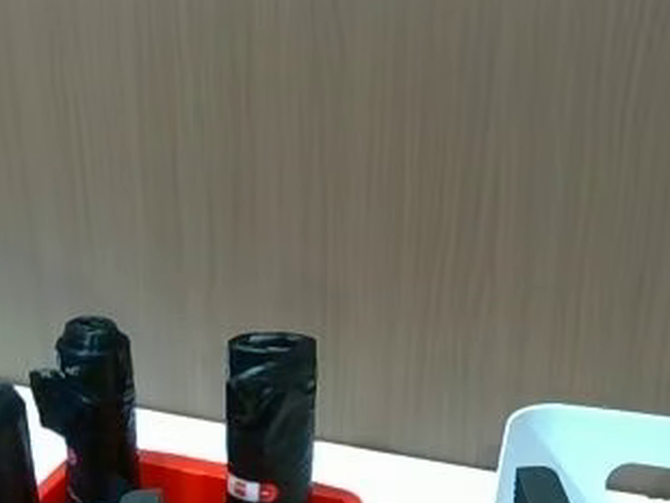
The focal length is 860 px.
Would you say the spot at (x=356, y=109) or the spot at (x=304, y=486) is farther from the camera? the spot at (x=356, y=109)
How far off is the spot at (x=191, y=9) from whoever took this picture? roughly 57.6 cm
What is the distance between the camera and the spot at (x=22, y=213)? roughly 66.4 cm
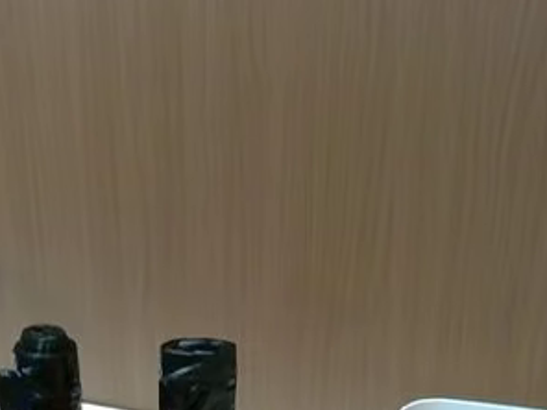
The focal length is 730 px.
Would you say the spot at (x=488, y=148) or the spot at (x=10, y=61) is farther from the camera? the spot at (x=10, y=61)
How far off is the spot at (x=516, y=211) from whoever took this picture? roughly 52.6 cm
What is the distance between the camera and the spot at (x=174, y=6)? roughly 56.4 cm
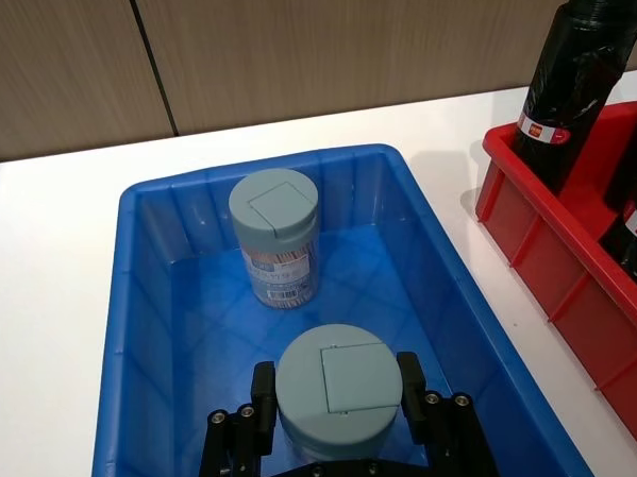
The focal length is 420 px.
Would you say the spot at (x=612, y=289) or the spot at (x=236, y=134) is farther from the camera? the spot at (x=236, y=134)
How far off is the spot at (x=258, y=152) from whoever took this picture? roughly 38.3 cm
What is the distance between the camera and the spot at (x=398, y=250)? roughly 27.3 cm
